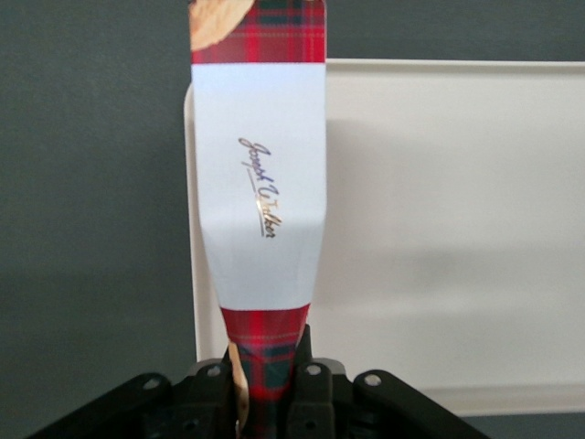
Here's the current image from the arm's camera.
How far does the camera sit from the point at (112, 149)?
1) 11.4 cm
2) 16.8 cm
3) 24.9 cm
Answer: 3
I'd like to know the distance between the point at (251, 80) and the point at (158, 410).
1) 4.6 cm
2) 6.9 cm
3) 10.2 cm
Answer: 3
How far away from the viewer does the point at (251, 80) sit?
1) 2.7 cm
2) 10.7 cm
3) 5.4 cm
Answer: 2
How much distance separates the camera from the point at (154, 310)?
1) 27.1 cm
2) 56.7 cm
Answer: 1
From the camera, how far is the point at (92, 288)?
1) 12.4 cm
2) 56.6 cm
3) 5.8 cm
4) 26.5 cm
Answer: 4
How far are the point at (112, 149) and the point at (154, 310) from each other?
1) 12.3 cm
2) 18.9 cm
Answer: 1
Say the depth of the point at (182, 103).
1) 5.0 cm
2) 14.5 cm
3) 24.8 cm
4) 8.5 cm
Answer: 3
